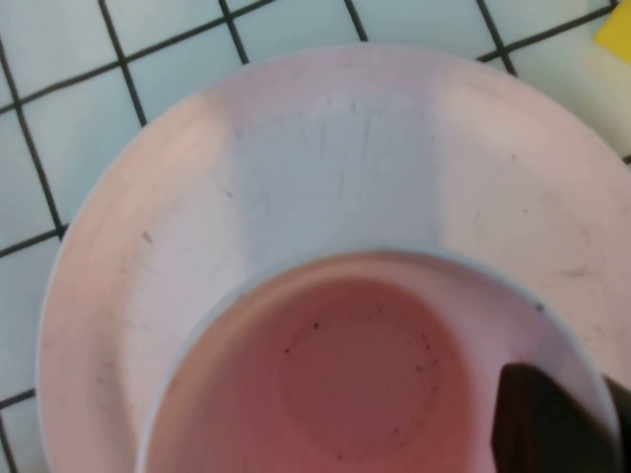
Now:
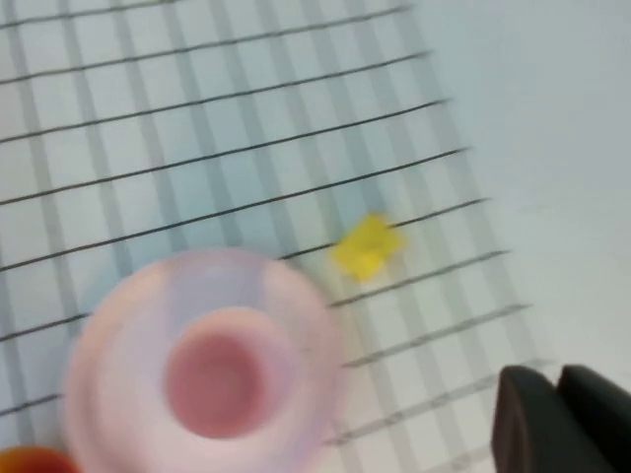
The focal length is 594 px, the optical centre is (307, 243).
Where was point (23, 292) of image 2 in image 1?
out of view
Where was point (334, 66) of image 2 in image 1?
out of view
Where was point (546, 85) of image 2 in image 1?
out of view
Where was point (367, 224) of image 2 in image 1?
out of view
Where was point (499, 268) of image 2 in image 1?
out of view
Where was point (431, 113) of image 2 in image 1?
out of view
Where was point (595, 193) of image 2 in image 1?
out of view
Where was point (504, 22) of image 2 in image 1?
out of view
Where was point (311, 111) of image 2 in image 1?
out of view
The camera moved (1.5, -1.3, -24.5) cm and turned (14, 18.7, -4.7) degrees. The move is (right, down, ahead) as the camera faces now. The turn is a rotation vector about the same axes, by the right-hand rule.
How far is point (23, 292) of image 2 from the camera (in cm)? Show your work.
In image 1: out of view, so can't triangulate
Estimated depth ≈ 44.0 cm
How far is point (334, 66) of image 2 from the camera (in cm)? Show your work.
In image 1: out of view, so can't triangulate
Estimated depth ≈ 54.4 cm
